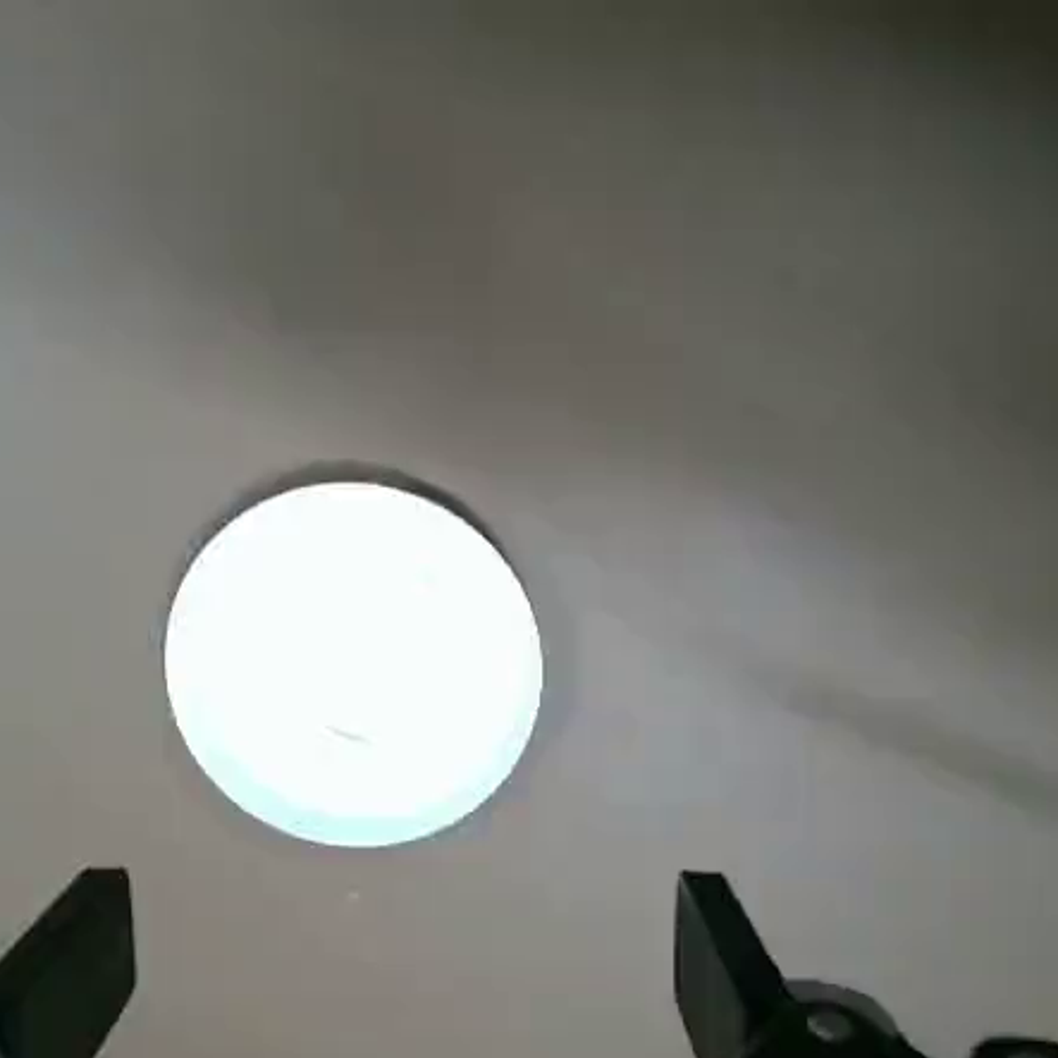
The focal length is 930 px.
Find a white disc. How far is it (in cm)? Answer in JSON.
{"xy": [354, 657], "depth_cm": 46.5}
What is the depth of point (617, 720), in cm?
47.1
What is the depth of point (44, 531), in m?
0.46
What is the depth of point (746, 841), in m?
0.48
